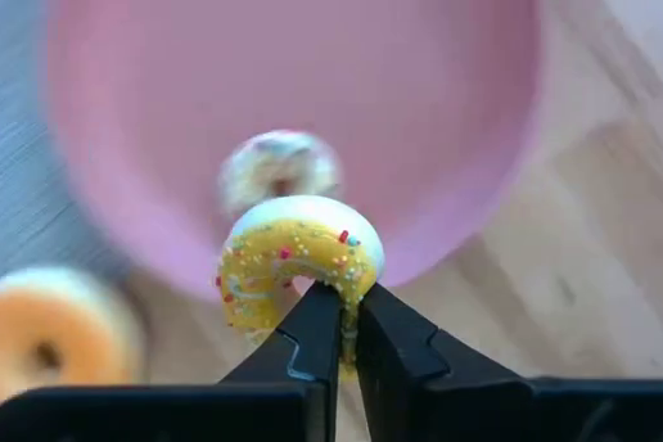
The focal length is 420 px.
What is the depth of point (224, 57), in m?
0.177
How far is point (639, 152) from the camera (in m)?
0.176
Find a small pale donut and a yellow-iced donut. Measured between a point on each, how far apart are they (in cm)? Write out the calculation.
Small pale donut: at (50, 332), depth ≈ 17.8 cm
Yellow-iced donut: at (302, 235), depth ≈ 9.4 cm
Offset across the image ≈ 11.8 cm
Depth offset = 17.8 - 9.4 = 8.4 cm
Distance = √(offset across the image² + depth offset²) = √(11.8² + 8.4²) = 14.5 cm
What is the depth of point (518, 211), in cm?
18.3
